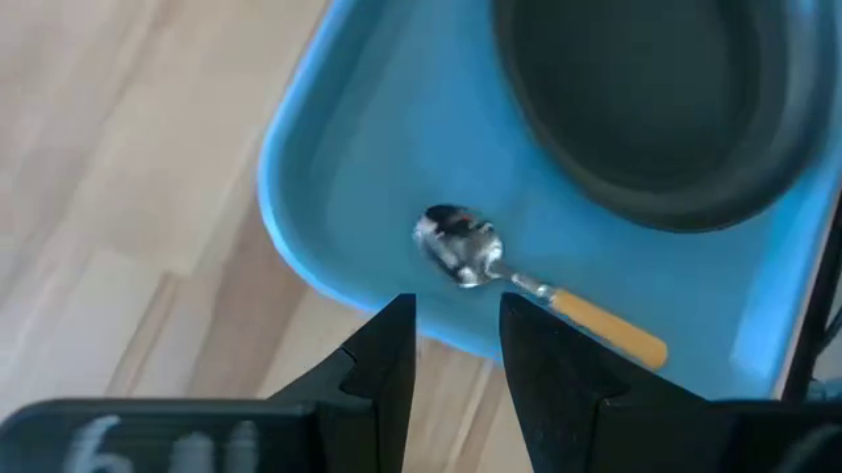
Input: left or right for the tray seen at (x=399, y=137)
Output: Left.
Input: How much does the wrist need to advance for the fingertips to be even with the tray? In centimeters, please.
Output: 15.6 cm.
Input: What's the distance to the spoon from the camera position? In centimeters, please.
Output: 23.5 cm.
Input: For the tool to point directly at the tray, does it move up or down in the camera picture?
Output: Up.
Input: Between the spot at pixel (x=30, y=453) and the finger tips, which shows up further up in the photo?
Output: The finger tips.
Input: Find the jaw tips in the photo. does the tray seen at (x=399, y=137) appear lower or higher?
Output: Higher.
